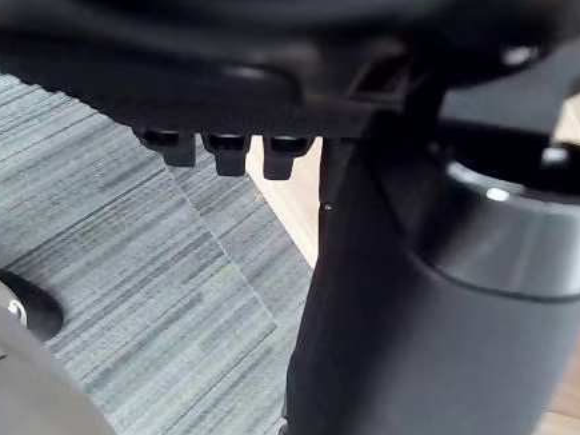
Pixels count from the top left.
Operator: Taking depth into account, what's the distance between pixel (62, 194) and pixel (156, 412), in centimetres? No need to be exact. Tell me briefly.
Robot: Roughly 34 centimeters in a straight line.
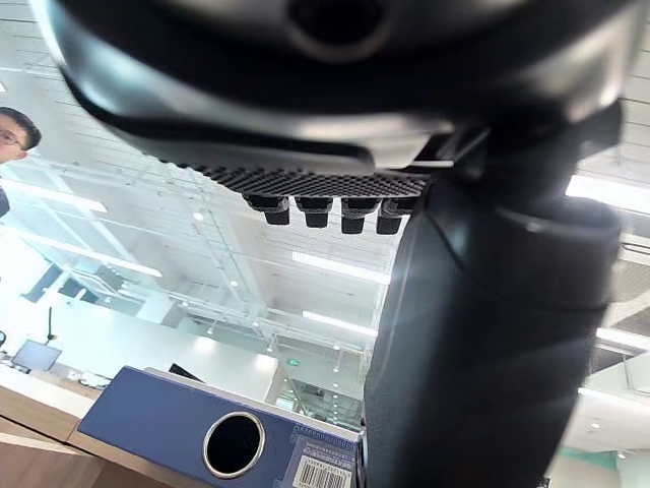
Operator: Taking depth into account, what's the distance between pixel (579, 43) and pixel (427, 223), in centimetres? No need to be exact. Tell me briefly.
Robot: Roughly 3 centimeters in a straight line.
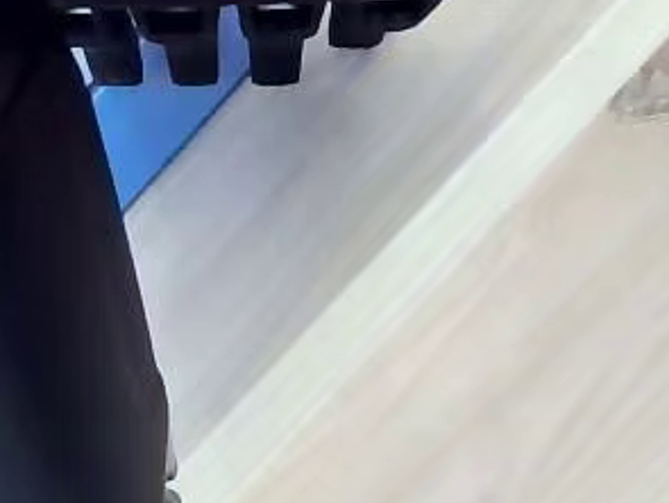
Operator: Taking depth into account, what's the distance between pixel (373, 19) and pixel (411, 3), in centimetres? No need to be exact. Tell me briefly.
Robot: Roughly 1 centimeter in a straight line.
